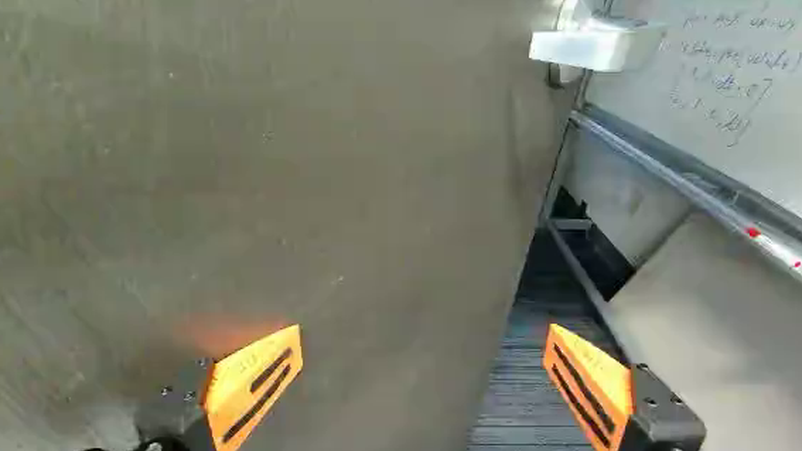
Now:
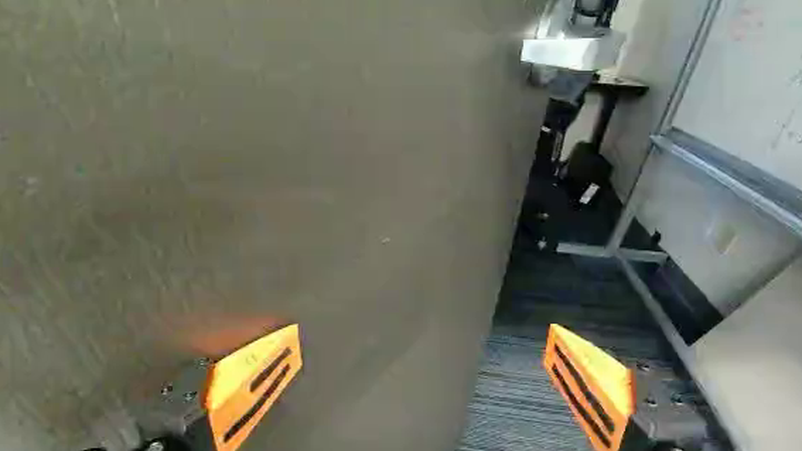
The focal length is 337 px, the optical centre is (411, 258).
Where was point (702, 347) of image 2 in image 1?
[617, 301]
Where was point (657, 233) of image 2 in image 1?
[583, 203]
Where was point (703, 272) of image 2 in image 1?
[620, 234]
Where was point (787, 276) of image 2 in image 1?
[684, 230]
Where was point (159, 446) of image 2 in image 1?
on the gripper
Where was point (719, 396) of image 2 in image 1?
[632, 342]
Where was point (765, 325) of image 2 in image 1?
[666, 276]
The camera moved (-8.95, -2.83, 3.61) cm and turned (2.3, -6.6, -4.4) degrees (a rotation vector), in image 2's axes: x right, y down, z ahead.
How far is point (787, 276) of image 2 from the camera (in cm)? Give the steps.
In image 1: (684, 230)
Lens distortion: too large to triangulate
Estimated depth ≈ 98.3 cm
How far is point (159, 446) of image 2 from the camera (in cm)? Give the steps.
In image 1: it moves with the camera, so can't triangulate
Estimated depth ≈ 10.2 cm
